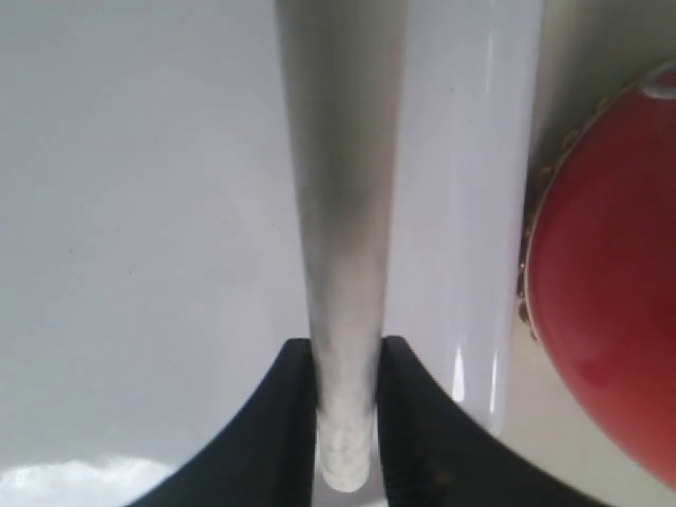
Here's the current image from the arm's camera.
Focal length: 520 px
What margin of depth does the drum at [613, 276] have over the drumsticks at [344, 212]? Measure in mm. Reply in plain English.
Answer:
I'd say 42 mm.
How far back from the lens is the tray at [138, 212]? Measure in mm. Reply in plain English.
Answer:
Looks like 130 mm.
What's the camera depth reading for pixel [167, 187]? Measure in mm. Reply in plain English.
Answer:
Pixel [167, 187] sits about 130 mm away.
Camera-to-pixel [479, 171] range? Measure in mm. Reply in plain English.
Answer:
The depth is 157 mm.
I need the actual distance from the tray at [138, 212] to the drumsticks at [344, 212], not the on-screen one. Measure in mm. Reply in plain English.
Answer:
I get 68 mm.
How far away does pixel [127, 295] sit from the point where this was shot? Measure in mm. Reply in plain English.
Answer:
About 136 mm from the camera.
